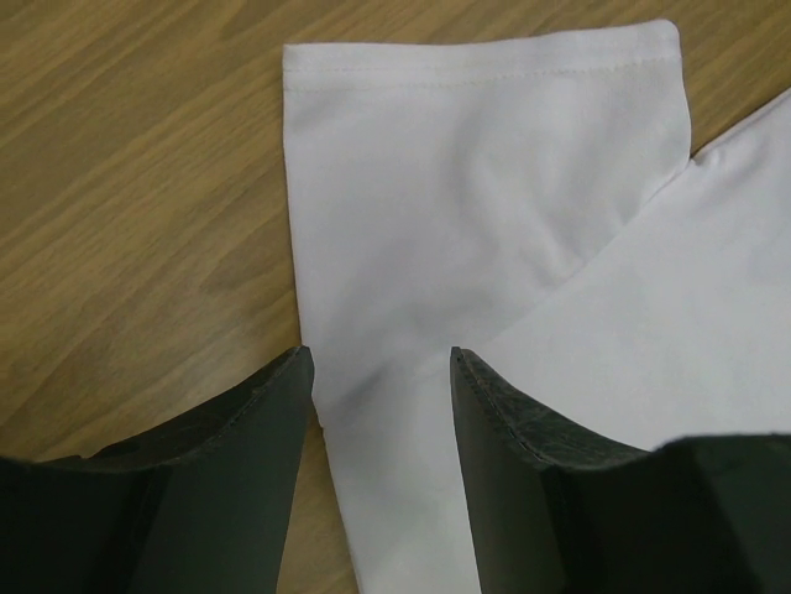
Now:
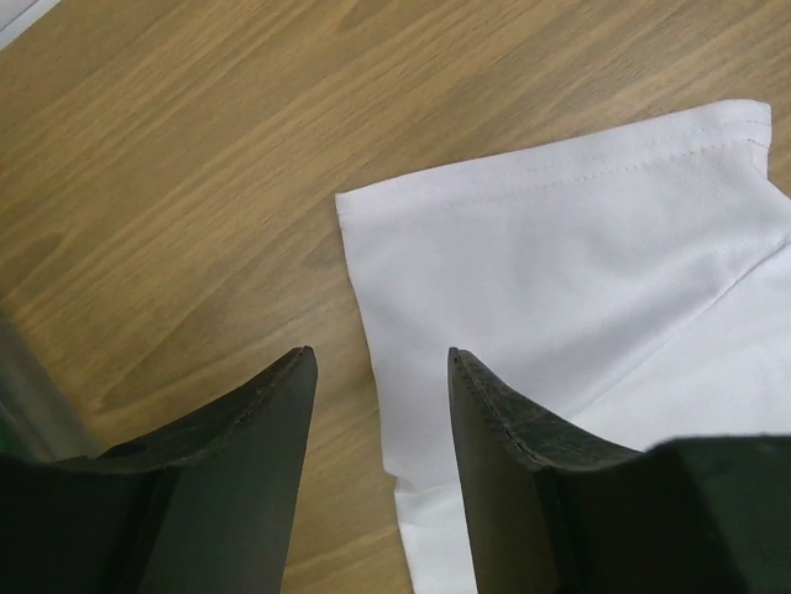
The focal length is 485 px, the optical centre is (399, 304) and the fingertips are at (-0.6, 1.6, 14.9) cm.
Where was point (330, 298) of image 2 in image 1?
[236, 325]
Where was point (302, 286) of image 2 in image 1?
[201, 314]
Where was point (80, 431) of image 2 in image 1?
out of view
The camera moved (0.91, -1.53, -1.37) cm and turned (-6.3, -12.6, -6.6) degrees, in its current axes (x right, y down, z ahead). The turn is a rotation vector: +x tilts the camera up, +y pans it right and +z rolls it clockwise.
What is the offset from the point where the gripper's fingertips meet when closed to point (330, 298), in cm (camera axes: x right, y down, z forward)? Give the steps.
Same point in image 1: (236, 325)
Lens distortion: small
With the camera's turn undone = (236, 325) rotated by (6.3, 12.6, 6.6) degrees = (350, 260)
Disparity in y = 260 - 298 = -38 px
Pixels from centre = 260 - 304 = -44 px
Depth = (focal length · move down - pixels from centre · move ahead) / disparity = (485 · (-1.53) - (-44) · (-1.37)) / (-38) = (-742.05 - 60.28) / (-38) = -802.33 / (-38) = 21.1 cm
Right of the camera = (x - centre x) · depth / focal length = (330 - 399) · 21.1 / 485 = -3.0 cm
Down from the camera = (y - centre y) · depth / focal length = (298 - 304) · 21.1 / 485 = -0.3 cm
Offset = (right, down, depth) - fingertips = (-3.0, -0.3, 21.1) - (-0.6, 1.6, 14.9) = (-2.4, -1.9, 6.2) cm
Between the fingers? no
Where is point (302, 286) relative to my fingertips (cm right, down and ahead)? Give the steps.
Same point in image 1: (201, 314)
Lens distortion: small
With the camera's turn undone = (201, 314) rotated by (6.3, 12.6, 6.6) degrees = (319, 246)
Disparity in y = 246 - 286 = -40 px
Pixels from centre = 246 - 304 = -58 px
Depth = (focal length · move down - pixels from centre · move ahead) / disparity = (485 · (-1.53) - (-58) · (-1.37)) / (-40) = (-742.05 - 79.46) / (-40) = -821.51 / (-40) = 20.5 cm
Right of the camera = (x - centre x) · depth / focal length = (302 - 399) · 20.5 / 485 = -4.1 cm
Down from the camera = (y - centre y) · depth / focal length = (286 - 304) · 20.5 / 485 = -0.8 cm
Offset = (right, down, depth) - fingertips = (-4.1, -0.8, 20.5) - (-0.6, 1.6, 14.9) = (-3.5, -2.4, 5.6) cm
Between the fingers? no
